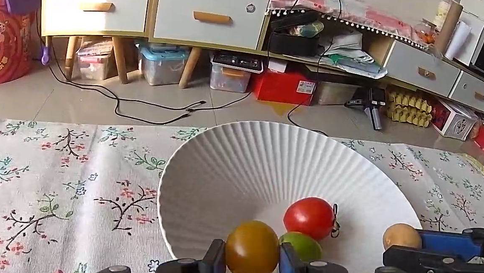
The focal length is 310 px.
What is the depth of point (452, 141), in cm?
144.0
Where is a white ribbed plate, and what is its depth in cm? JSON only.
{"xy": [238, 172], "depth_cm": 26.0}
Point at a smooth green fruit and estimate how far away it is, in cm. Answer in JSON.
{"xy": [308, 250], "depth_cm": 20.7}
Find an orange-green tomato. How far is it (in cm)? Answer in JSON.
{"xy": [252, 246], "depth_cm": 14.2}
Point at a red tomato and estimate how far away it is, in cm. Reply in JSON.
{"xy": [311, 216], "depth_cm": 22.4}
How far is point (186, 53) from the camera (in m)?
1.043
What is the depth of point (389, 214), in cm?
25.3
